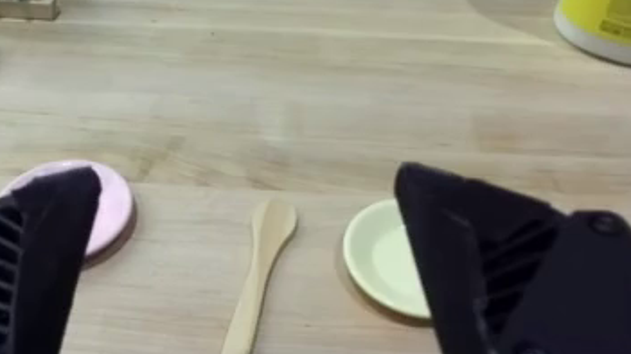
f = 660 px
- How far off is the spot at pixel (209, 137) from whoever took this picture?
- ~43.1 cm
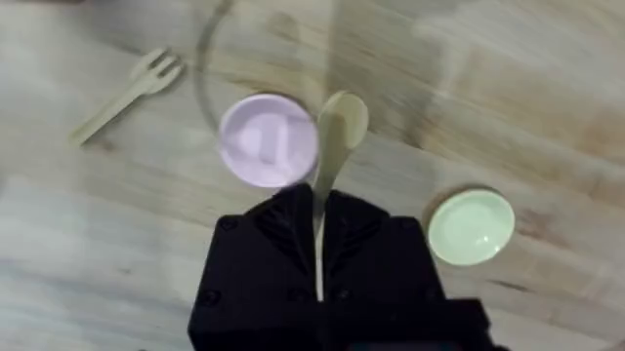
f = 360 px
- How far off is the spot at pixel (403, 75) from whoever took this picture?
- ~27.8 cm
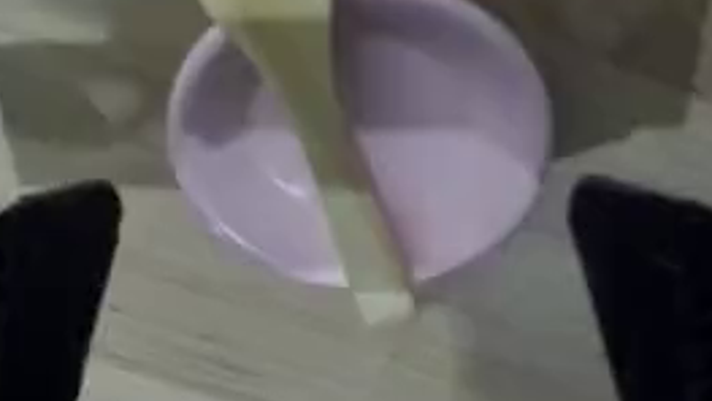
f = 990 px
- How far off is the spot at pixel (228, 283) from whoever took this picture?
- ~24.5 cm
